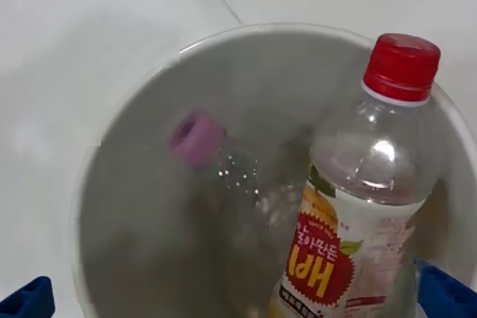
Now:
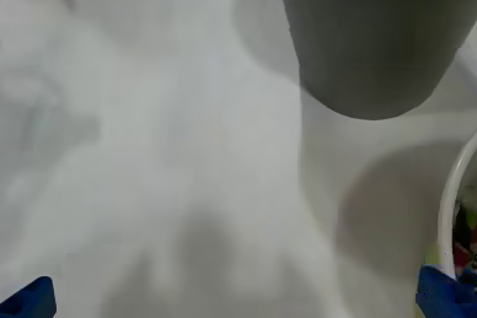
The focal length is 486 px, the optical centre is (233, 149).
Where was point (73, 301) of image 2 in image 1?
out of view
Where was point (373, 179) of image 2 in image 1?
out of view
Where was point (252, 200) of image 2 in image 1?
out of view
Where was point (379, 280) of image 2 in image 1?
out of view
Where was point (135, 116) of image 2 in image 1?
out of view
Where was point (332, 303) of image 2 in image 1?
out of view
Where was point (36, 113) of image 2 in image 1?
out of view
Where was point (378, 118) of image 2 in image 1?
out of view
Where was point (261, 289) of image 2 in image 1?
out of view
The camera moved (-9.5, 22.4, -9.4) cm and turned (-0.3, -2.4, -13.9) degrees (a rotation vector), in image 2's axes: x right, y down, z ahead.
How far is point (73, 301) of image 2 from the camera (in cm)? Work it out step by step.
In image 1: out of view, so can't triangulate
Depth by eye ≈ 47.4 cm
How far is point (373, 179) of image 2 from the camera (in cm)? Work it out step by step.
In image 1: out of view, so can't triangulate
Depth by eye ≈ 47.9 cm
